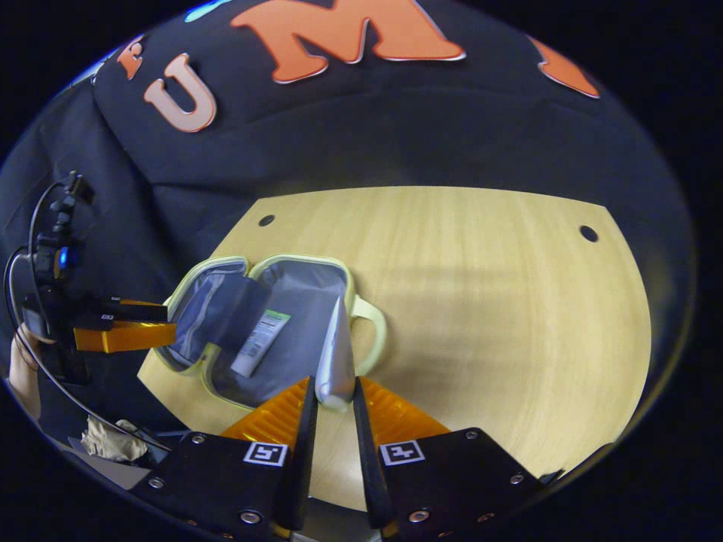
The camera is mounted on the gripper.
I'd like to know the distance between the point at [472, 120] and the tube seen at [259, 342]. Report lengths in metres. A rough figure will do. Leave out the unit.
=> 0.60
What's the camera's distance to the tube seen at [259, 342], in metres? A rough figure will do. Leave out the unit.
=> 0.36
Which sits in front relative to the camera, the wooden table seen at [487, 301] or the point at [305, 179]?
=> wooden table seen at [487, 301]
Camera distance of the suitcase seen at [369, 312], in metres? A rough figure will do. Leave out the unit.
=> 0.34
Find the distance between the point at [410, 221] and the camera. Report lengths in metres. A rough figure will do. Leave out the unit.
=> 0.51
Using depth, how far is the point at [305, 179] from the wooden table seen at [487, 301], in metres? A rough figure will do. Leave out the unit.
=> 0.55
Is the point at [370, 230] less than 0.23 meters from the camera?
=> no
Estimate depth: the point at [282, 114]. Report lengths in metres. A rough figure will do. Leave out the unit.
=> 0.39
